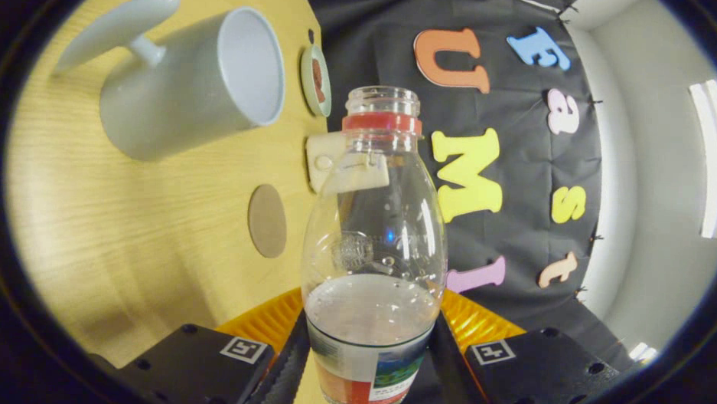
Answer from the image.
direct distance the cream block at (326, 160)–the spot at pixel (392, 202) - 37.2cm
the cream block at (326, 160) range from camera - 44.2cm
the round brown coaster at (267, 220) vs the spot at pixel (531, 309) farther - the spot at pixel (531, 309)
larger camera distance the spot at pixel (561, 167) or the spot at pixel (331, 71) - the spot at pixel (561, 167)
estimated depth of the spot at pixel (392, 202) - 8.7cm
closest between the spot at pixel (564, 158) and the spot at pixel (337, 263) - the spot at pixel (337, 263)
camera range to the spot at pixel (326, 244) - 9.1cm
